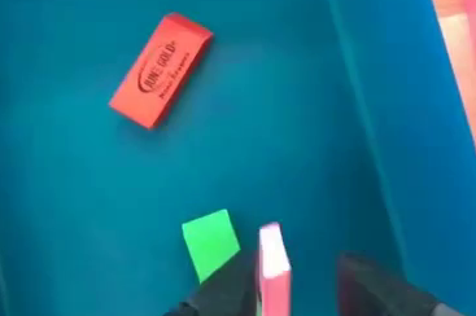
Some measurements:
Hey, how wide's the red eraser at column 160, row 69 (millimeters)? 22 millimeters
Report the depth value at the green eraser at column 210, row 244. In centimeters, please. 17.2 centimeters
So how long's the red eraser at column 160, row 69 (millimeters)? 48 millimeters
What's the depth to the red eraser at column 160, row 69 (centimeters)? 17.2 centimeters
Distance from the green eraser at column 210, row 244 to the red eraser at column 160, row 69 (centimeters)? 7.5 centimeters
